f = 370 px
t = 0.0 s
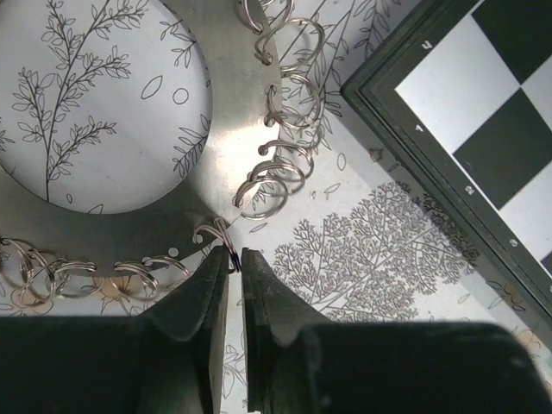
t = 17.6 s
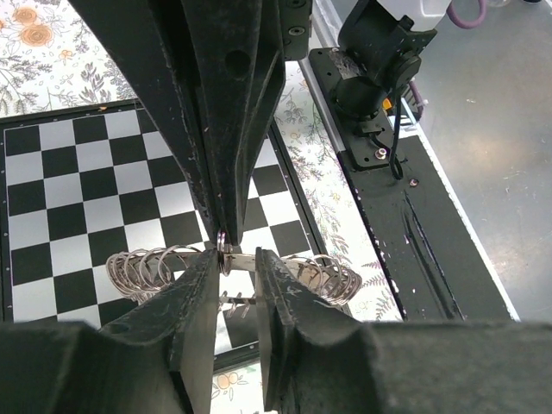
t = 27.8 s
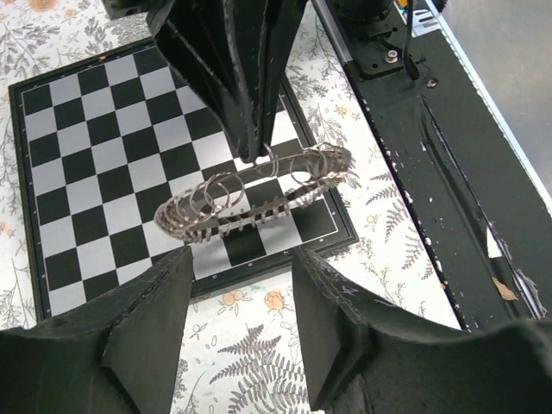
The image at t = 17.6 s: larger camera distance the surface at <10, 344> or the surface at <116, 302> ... the surface at <116, 302>
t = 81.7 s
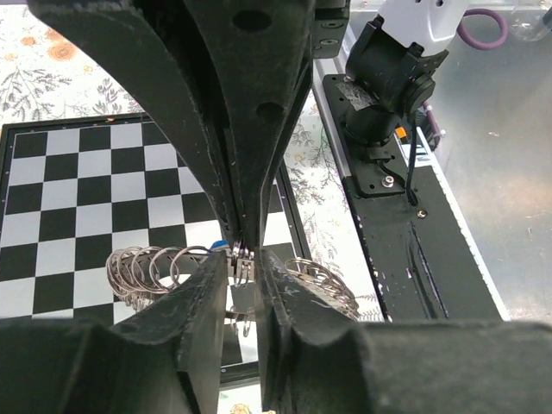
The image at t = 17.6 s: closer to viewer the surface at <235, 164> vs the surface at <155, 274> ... the surface at <235, 164>
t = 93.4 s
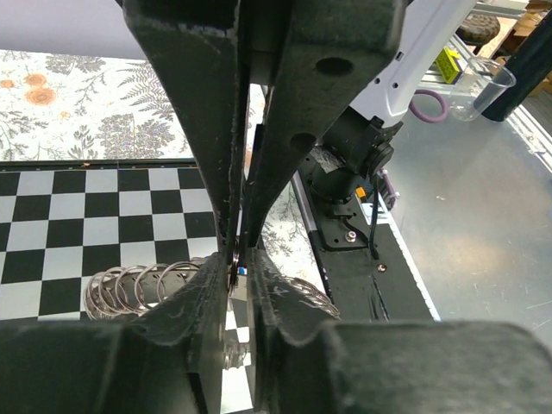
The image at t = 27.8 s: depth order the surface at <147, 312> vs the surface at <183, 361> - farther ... the surface at <183, 361>
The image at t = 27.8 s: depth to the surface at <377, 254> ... 15 in
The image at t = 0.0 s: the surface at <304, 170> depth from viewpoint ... 6 in
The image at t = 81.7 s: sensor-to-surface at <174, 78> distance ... 3 in
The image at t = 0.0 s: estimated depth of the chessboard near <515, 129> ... 6 in
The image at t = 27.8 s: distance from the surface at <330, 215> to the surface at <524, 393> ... 13 in
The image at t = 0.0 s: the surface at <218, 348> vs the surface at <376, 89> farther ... the surface at <376, 89>
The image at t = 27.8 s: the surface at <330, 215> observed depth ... 14 in
